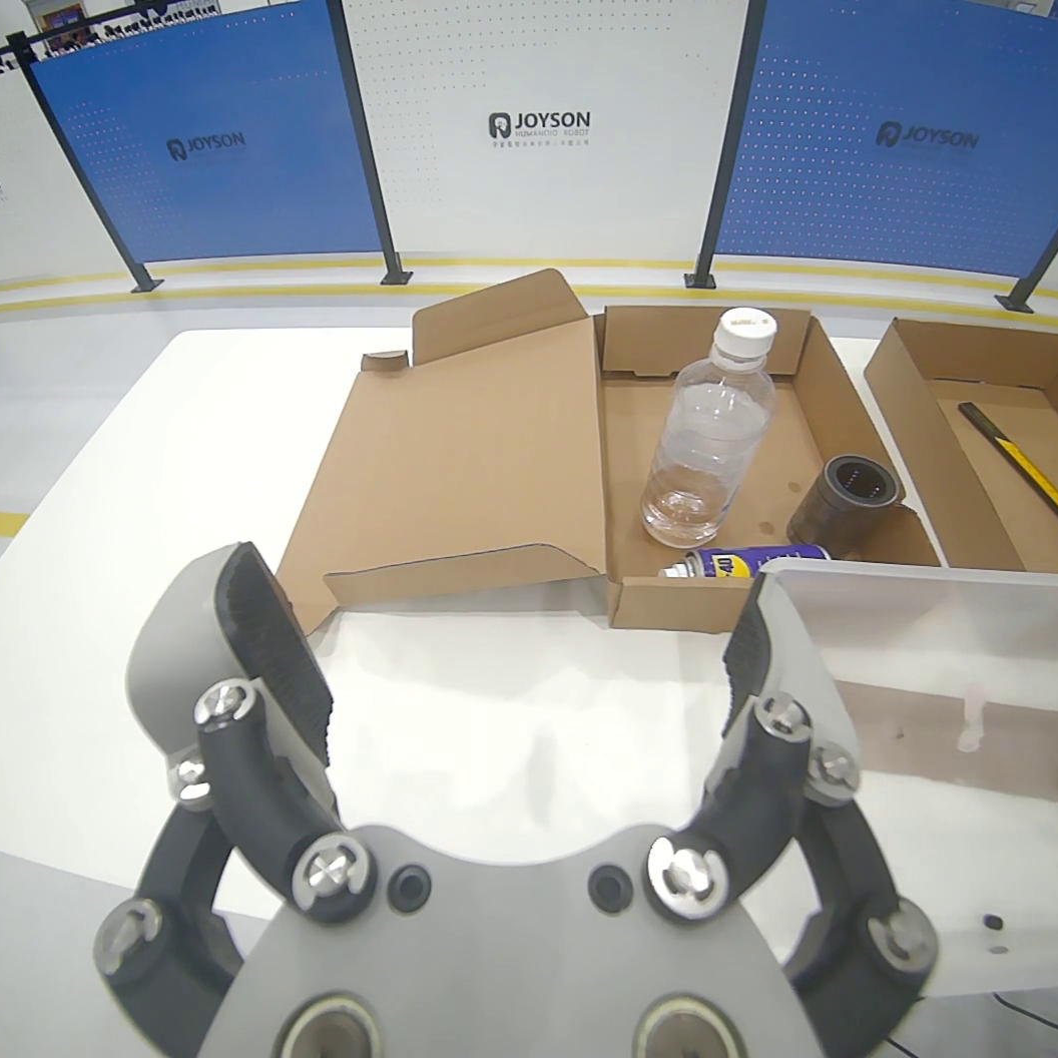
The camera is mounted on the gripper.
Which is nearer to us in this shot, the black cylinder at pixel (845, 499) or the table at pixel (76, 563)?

It looks like the black cylinder is nearer.

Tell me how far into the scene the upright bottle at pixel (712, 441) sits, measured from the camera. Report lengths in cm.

Around 29.5 cm.

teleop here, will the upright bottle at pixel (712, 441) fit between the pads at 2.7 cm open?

Nope.

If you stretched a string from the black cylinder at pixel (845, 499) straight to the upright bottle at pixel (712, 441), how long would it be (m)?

roughly 0.114 m

